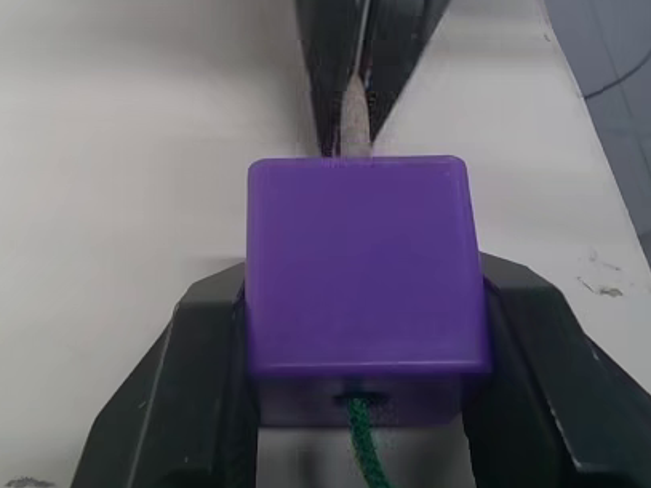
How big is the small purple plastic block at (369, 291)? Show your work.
Actual size ~ 2.9 cm
Edge pixels: (245, 293), (482, 290)
Size in the image = sqrt((482 - 245)**2 + (293 - 290)**2) = 237 px
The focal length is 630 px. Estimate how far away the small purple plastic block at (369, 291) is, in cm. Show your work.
Depth = focal length * actual size / size in the image = 630 * 2.9 / 237 = 7.7 cm
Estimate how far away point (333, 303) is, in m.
0.075
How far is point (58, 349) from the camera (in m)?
0.097
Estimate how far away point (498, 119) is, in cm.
12.8
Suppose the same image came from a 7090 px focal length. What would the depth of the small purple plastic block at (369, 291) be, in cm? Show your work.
Depth = focal length * actual size / size in the image = 7090 * 2.9 / 237 = 86.8 cm
